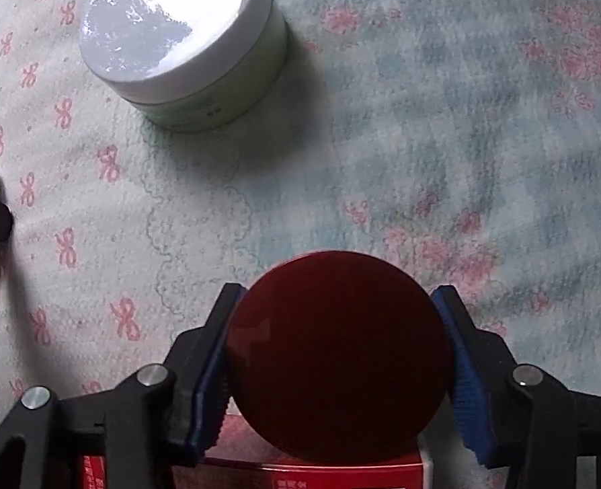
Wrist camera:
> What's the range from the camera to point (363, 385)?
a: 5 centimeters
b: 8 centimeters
b
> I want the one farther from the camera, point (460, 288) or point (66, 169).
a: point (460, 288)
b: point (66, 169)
b
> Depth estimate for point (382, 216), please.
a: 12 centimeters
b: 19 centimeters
a
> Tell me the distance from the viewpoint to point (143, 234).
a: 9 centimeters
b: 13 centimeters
b
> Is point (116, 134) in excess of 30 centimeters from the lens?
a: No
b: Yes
a
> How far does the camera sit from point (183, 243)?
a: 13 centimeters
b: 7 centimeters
a
